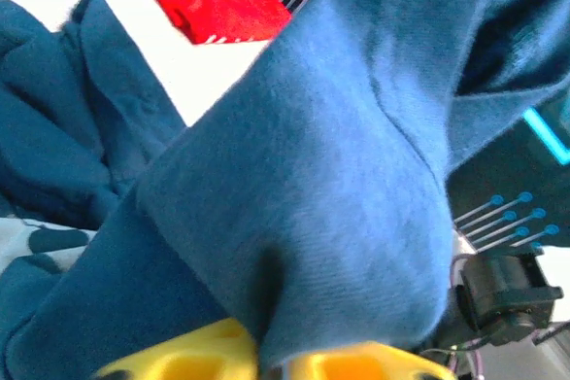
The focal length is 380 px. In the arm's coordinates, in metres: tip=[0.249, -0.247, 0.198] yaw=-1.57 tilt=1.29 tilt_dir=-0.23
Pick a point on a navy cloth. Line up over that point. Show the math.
Navy cloth: at (292, 218)
Going straight down, the gripper lands at: (273, 332)
Error right in the image ≈ -0.022 m (measured parallel to the ground, though from here the point appears right of the landing spot)
Error up in the image ≈ 0.004 m
Image right, in the arm's axes = (cos(yaw), sin(yaw)) = (cos(-1.57), sin(-1.57)) = (0.001, -1.000)
Image up, in the arm's axes = (-sin(yaw), cos(yaw)) = (1.000, 0.001)
Move = error right · image right + error up · image up = -0.022 · (0.001, -1.000) + 0.004 · (1.000, 0.001) = (0.004, 0.022) m
New position = tip + move = (0.249, -0.247) + (0.004, 0.022) = (0.253, -0.225) m
Distance to move = √(0.004² + 0.022²) = 0.022 m
Lined up already (within 0.02 m)? 0.022 ≥ 0.02, so no
